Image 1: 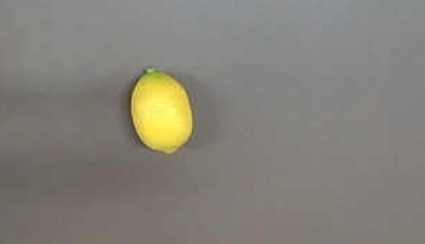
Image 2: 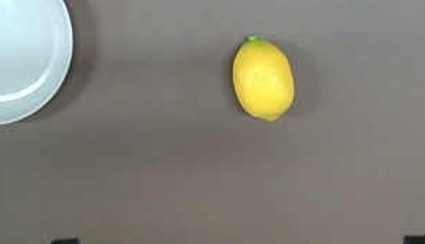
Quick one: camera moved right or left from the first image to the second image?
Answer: left
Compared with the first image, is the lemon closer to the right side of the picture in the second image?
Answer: yes
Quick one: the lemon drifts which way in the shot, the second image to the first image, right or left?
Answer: left
